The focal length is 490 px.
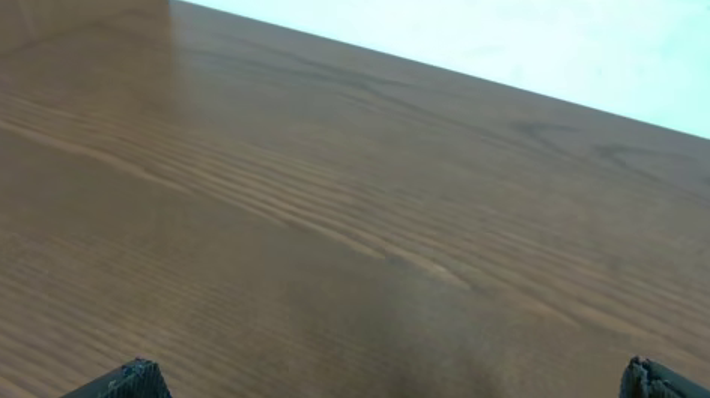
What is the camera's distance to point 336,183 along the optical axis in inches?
15.87

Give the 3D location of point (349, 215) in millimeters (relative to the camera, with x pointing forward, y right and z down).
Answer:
(373, -3, 13)

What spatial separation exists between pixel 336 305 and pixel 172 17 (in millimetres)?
516

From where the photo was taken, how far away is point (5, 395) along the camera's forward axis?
0.804 feet

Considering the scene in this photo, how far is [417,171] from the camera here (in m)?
0.424

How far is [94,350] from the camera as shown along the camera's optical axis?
0.267 m

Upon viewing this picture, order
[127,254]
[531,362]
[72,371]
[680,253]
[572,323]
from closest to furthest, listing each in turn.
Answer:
[72,371]
[531,362]
[572,323]
[127,254]
[680,253]

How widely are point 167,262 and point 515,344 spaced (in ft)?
0.740

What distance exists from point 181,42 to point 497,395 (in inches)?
20.69

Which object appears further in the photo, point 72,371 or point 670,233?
point 670,233

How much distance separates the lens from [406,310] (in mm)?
304

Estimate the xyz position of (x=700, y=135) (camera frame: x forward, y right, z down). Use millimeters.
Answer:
(530, 394, -72)

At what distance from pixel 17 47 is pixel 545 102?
58.2 cm

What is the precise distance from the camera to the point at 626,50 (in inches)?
20.23

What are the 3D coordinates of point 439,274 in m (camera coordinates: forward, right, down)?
(0.331, 0.059, 0.052)

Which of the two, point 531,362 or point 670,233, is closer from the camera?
point 531,362

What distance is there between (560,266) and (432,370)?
0.138m

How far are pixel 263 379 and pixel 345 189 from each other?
0.176m

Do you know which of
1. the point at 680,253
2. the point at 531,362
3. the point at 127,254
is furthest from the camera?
the point at 680,253

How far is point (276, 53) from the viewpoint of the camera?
23.47 inches

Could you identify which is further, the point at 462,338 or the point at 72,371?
the point at 462,338

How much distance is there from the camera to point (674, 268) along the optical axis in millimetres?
354

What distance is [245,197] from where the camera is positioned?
1.246 feet
